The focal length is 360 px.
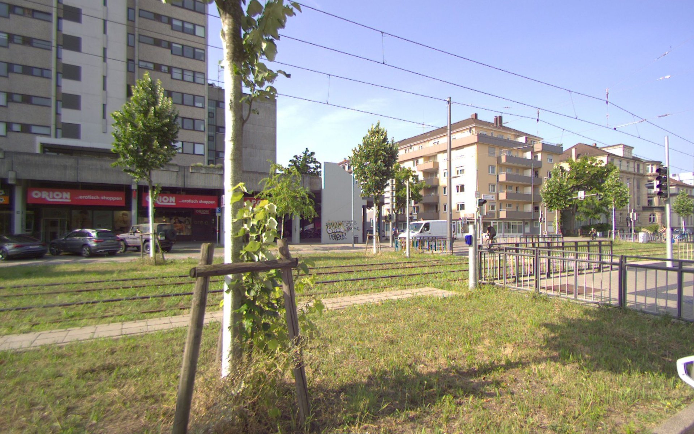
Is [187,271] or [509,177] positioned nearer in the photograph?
[187,271]

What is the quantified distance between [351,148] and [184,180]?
18.2 meters

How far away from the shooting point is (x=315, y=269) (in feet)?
36.3

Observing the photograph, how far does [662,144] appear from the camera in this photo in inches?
508

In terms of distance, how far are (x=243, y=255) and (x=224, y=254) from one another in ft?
0.40

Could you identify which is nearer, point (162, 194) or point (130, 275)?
point (130, 275)

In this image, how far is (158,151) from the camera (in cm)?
1265

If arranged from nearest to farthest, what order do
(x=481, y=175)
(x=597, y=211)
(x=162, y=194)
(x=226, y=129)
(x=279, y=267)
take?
(x=226, y=129), (x=279, y=267), (x=162, y=194), (x=481, y=175), (x=597, y=211)

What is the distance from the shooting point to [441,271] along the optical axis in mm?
10869

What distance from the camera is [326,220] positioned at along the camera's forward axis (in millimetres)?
37289

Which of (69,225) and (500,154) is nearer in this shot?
(69,225)

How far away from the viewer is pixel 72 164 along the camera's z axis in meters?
26.2

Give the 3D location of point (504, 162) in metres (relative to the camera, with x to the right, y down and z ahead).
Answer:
(25.03, -8.85, 57.48)

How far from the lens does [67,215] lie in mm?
32387

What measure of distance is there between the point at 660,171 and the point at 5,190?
125 feet

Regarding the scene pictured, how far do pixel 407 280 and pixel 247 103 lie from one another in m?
7.07

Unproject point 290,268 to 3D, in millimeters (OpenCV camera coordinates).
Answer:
(-1912, 1544, 11579)

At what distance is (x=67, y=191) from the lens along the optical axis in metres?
27.2

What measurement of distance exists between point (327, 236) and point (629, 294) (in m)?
31.2

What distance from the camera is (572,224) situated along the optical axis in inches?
2660

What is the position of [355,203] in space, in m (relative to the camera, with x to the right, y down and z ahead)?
(0.62, -1.73, 39.18)

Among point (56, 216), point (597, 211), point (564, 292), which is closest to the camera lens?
point (564, 292)

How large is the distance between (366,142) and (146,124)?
378 inches
